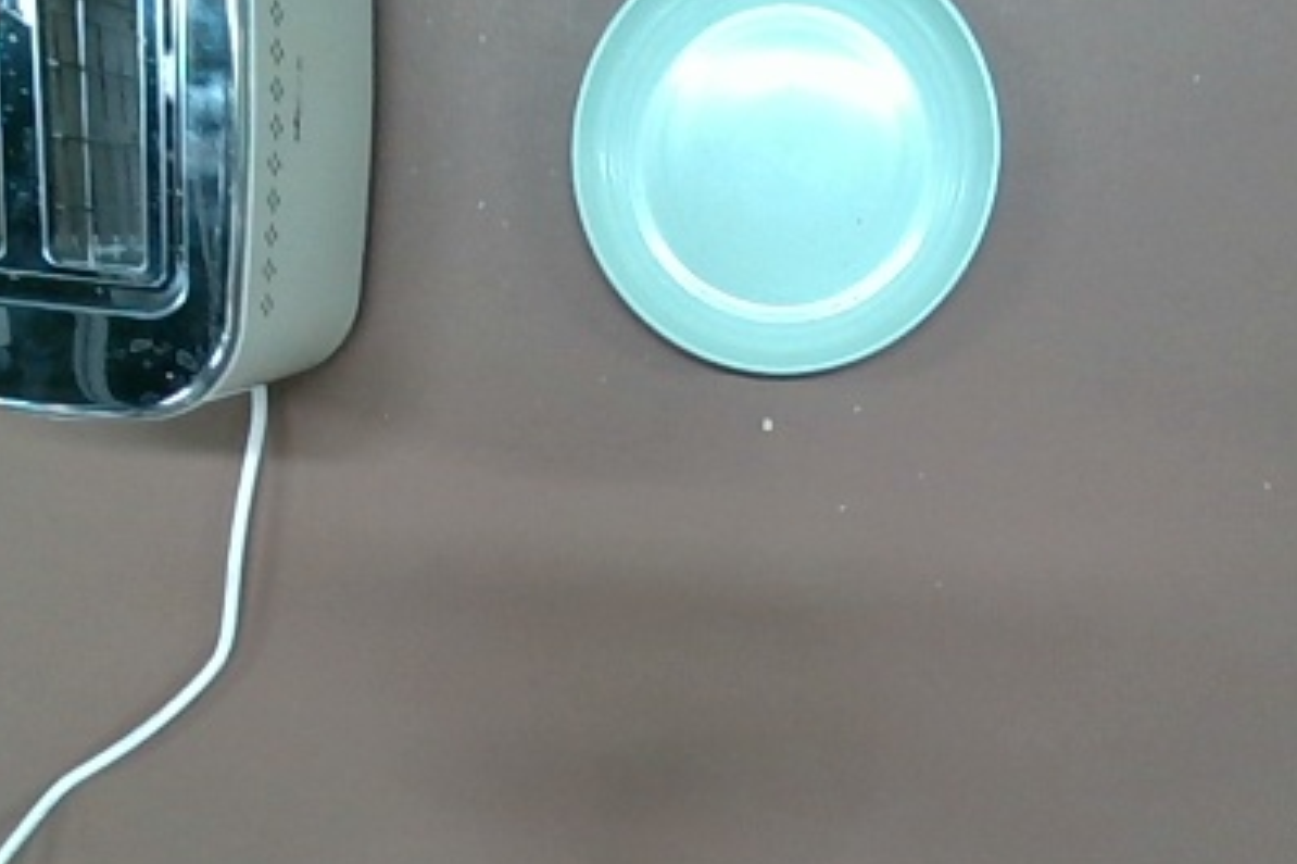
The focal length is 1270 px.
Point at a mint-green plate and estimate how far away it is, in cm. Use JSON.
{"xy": [790, 132], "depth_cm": 59.7}
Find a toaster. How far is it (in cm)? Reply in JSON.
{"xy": [86, 27], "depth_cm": 45.1}
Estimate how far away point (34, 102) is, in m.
0.439
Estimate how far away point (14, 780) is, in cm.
71.7
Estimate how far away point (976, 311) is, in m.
0.626
